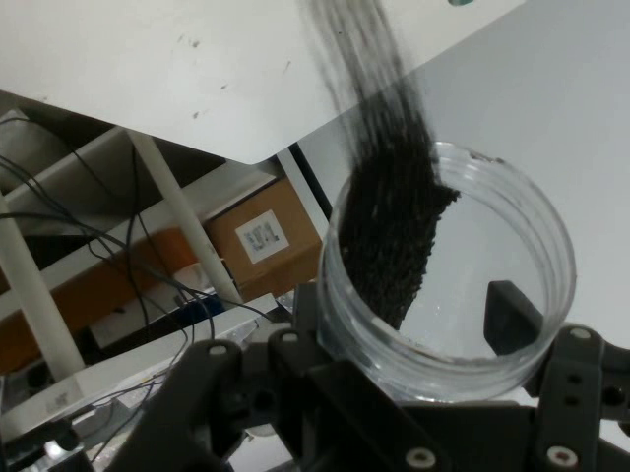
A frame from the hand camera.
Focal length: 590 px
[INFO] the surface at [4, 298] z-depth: 1356 mm.
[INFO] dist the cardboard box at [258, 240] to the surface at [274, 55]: 849 mm.
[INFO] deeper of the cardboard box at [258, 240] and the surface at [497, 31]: The cardboard box at [258, 240].
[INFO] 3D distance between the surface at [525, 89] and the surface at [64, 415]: 856 mm.
